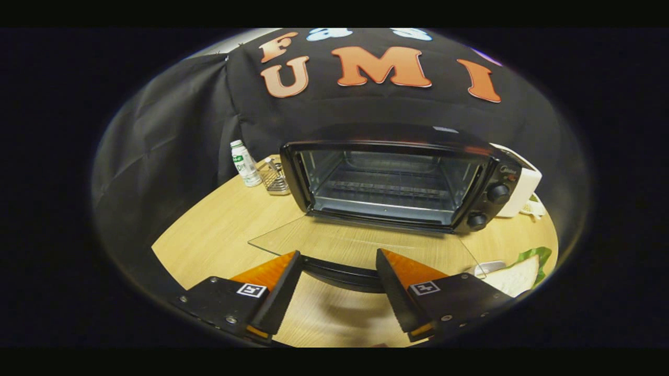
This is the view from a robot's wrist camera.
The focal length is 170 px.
Depth estimate for the surface at <341, 224>, please.
About 0.358 m from the camera.
Roughly how far is the surface at <341, 224> from the surface at <223, 115> in the actual scene?
I'd say 1.062 m.
What distance separates the surface at <223, 115> from the camera?
I'd estimate 0.779 m.
From where this photo was taken, how far away is the surface at <448, 286>?
0.065 m or so.
depth from camera for the surface at <225, 104>
Around 0.749 m.
camera to the surface at <216, 142> distance pls
It's about 0.819 m away.
Estimate the camera's range to the surface at <424, 226>.
Its depth is about 0.273 m.
